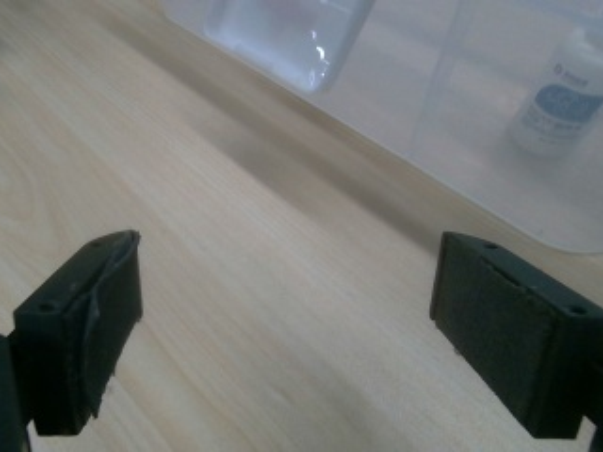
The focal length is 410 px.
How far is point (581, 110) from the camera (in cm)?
16.5
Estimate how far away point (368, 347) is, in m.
0.159
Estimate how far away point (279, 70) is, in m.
0.165
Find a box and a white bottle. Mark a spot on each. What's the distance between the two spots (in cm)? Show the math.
Box: at (494, 87), depth ≈ 22.0 cm
White bottle: at (594, 68), depth ≈ 15.3 cm
Difference in the image plane ≈ 1.6 cm
Depth difference = 22.0 - 15.3 = 6.7 cm
Straight-line distance = √(difference in the image plane² + depth difference²) = √(1.6² + 6.7²) = 6.9 cm
